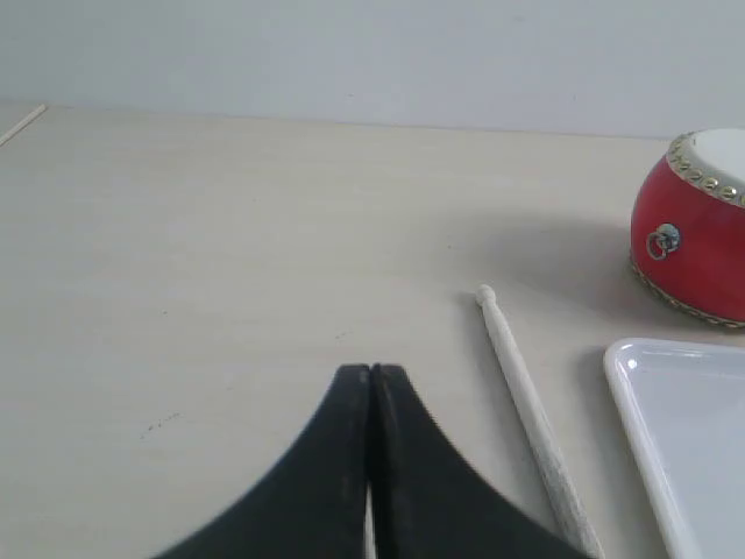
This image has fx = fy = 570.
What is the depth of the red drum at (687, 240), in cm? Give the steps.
Real size ~ 13.1 cm
Edges: (687, 134), (687, 311)
Apparent size = 311 - 134 = 177 px
Distance = focal length * real size / apparent size = 570 * 13.1 / 177 = 42.2 cm
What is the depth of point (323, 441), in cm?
8.5
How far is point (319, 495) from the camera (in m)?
0.071
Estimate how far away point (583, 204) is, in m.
0.561
